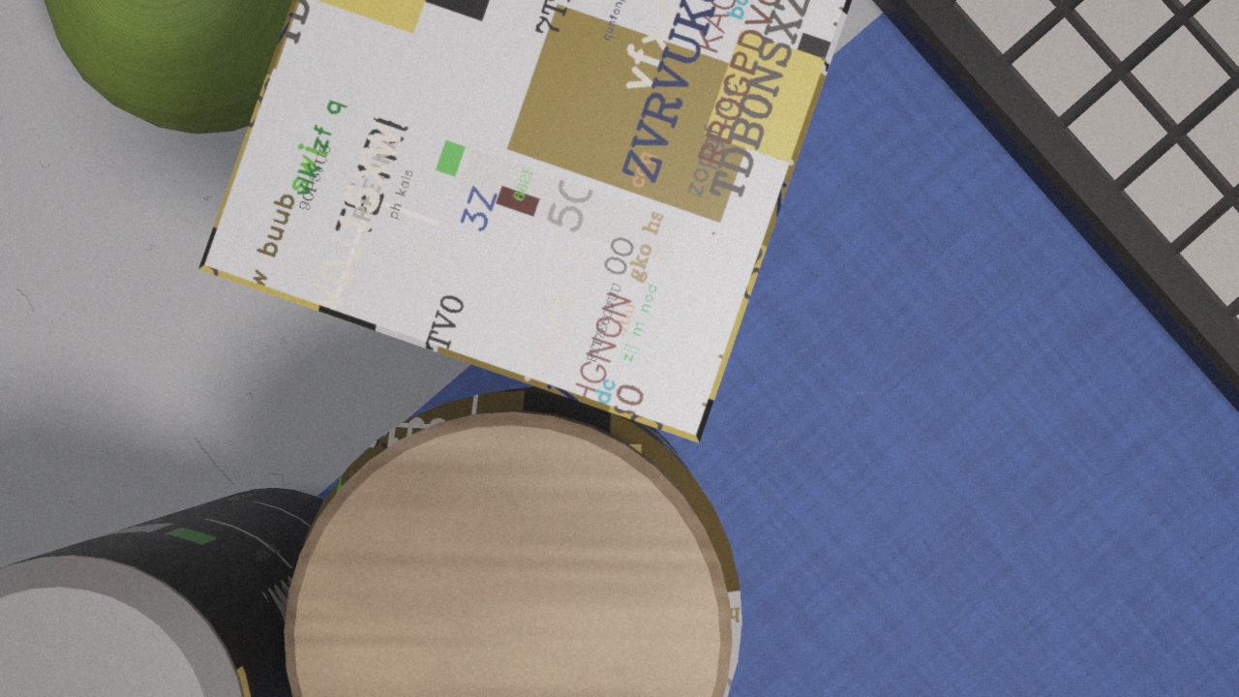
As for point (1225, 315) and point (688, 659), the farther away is point (1225, 315).
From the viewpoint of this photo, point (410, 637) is 22cm away.
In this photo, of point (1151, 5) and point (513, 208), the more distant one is point (1151, 5).
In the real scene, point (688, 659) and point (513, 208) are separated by 8cm, point to point.
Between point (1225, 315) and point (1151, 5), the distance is 7cm.
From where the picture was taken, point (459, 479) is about 22cm away.
